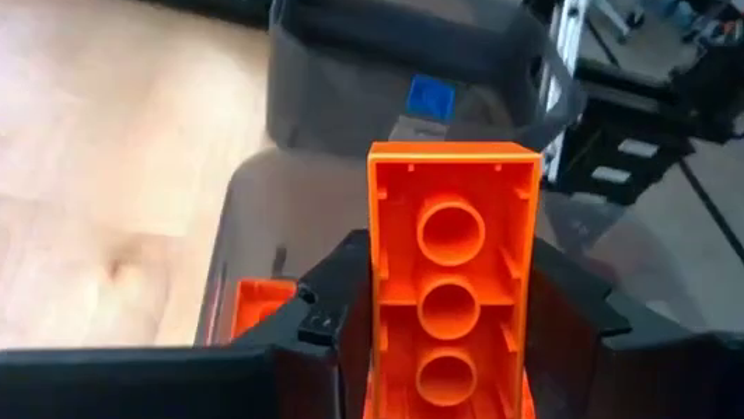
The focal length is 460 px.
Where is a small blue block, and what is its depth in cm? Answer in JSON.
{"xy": [430, 98], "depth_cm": 32.7}
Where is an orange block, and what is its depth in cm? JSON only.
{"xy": [451, 188], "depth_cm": 8.8}
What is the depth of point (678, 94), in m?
0.489
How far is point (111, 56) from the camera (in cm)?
29.2
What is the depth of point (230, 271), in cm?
22.0
